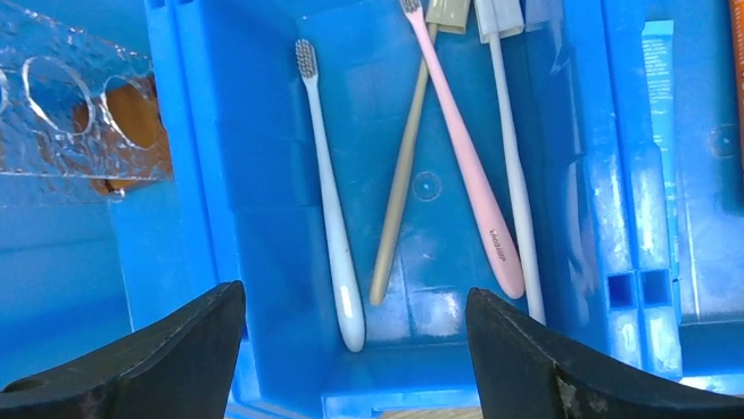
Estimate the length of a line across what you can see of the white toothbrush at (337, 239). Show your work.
True size ≈ 18.2 cm
Endpoints: (304, 40), (356, 351)
Apparent size = √((356 - 304)² + (351 - 40)²) = 315 px
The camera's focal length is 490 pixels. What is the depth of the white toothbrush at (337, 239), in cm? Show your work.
Distance from the camera = focal length · true size / apparent size = 490 · 18.2 / 315 = 28.3 cm
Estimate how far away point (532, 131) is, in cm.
26.6
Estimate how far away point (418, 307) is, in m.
0.290
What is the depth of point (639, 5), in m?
0.154
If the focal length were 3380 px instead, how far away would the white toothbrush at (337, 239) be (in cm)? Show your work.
Distance from the camera = focal length · true size / apparent size = 3380 · 18.2 / 315 = 195.3 cm
